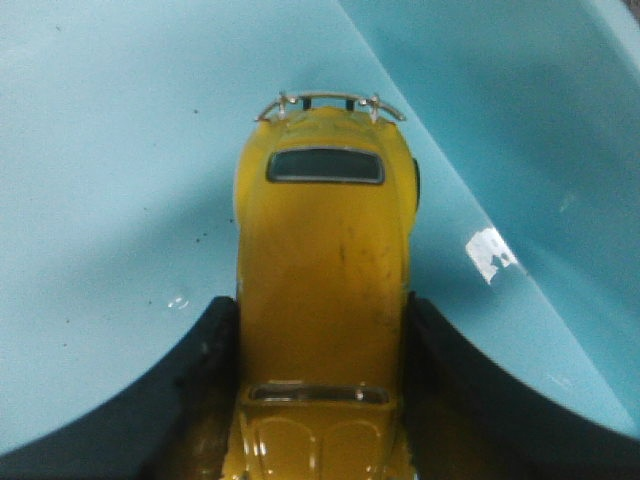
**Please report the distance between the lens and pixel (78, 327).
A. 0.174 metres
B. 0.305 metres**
A. 0.174 metres

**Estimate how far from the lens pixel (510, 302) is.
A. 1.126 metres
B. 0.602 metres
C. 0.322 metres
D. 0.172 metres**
D. 0.172 metres

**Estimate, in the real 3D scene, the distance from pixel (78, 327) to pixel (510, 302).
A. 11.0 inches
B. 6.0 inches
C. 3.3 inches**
B. 6.0 inches

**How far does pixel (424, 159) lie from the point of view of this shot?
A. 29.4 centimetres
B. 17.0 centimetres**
B. 17.0 centimetres

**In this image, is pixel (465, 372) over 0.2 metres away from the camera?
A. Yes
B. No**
B. No

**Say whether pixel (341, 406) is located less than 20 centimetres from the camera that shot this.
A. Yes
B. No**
A. Yes

